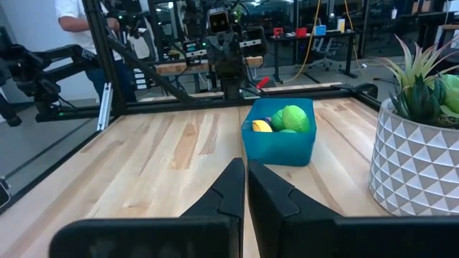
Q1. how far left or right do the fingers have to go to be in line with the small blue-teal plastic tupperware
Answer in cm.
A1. Right 6.7 cm.

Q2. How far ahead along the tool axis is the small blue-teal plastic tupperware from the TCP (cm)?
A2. 25.4 cm.

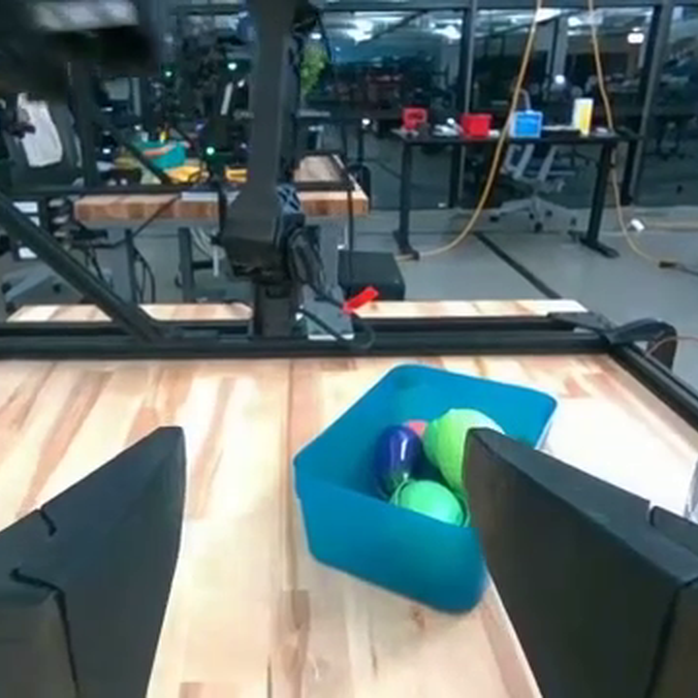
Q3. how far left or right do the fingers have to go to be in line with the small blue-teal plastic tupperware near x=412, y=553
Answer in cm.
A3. Right 6.0 cm.

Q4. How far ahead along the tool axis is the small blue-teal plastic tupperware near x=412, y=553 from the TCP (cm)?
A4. 18.9 cm.

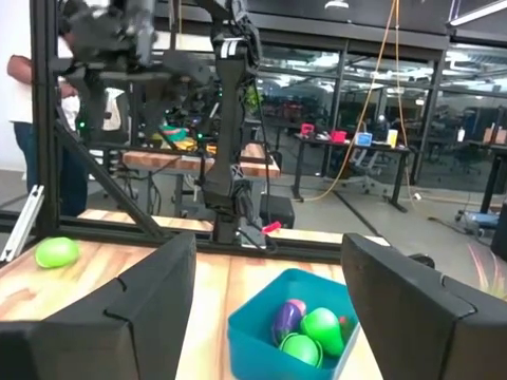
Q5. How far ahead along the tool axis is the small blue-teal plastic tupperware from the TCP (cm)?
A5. 17.3 cm.

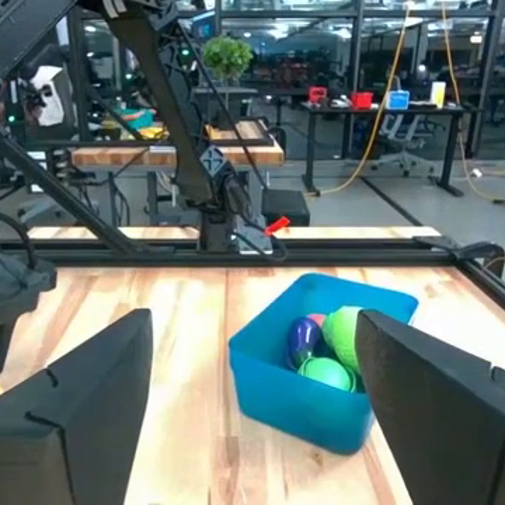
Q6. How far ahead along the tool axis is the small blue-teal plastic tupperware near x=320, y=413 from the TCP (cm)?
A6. 18.4 cm.

